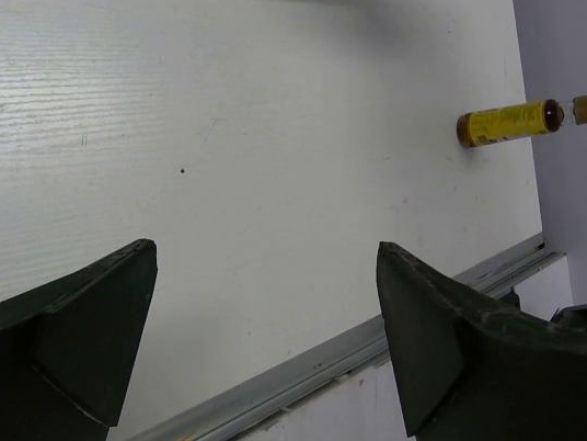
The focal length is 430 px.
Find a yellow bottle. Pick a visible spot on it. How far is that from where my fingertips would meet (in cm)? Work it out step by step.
Where the fingertips would meet: pixel (264, 249), depth ≈ 14.9 cm
Yellow bottle: pixel (507, 122), depth ≈ 49.0 cm
Forward = object depth - fingertip depth = 49.0 - 14.9 = 34.1 cm
Right of the fingertips ≈ 26.7 cm
Down from the fingertips ≈ -10.6 cm
Straight-line distance = √(forward² + right² + down²) = √(34.1² + 26.7² + (-10.6)²) = 44.6 cm
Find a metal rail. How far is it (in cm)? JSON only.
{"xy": [376, 355], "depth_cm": 43.2}
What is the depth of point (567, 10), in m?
0.639
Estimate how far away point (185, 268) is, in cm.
31.6
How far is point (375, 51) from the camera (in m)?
0.450
